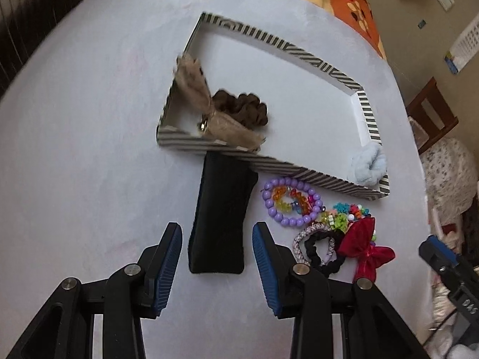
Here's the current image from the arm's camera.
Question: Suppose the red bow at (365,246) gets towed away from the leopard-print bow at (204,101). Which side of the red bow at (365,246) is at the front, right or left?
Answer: Right.

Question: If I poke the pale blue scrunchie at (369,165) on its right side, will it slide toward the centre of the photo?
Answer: Yes.

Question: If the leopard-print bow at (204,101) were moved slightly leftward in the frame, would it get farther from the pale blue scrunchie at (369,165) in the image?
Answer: Yes.

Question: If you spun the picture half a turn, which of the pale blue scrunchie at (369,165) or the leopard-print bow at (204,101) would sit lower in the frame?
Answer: The leopard-print bow.

